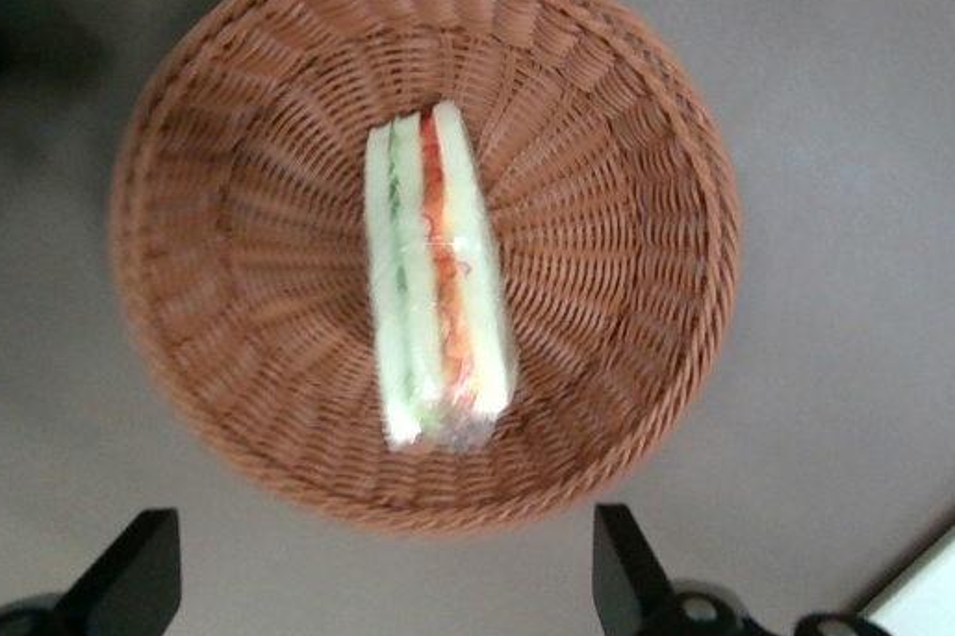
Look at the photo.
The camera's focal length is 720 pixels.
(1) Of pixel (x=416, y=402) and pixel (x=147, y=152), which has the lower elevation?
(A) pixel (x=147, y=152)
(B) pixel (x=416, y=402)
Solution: A
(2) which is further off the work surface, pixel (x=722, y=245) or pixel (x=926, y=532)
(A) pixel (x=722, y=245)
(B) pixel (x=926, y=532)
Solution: A
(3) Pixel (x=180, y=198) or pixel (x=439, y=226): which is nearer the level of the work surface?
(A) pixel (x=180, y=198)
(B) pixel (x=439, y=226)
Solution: A
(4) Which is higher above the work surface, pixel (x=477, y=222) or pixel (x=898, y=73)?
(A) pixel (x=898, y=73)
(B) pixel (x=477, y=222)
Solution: B
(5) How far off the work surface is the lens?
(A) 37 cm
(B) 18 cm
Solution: A
